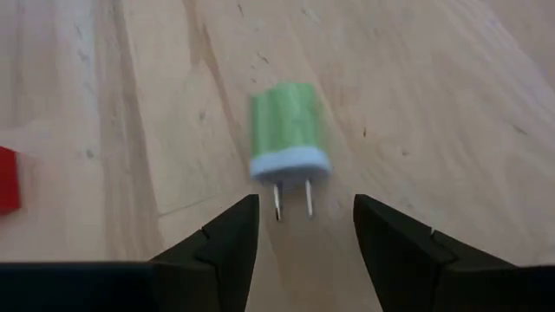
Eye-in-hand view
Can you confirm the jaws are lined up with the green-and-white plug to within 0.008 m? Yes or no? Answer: No.
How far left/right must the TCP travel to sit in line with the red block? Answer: Left by 0.142 m.
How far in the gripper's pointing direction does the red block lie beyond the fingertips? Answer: 0.025 m.
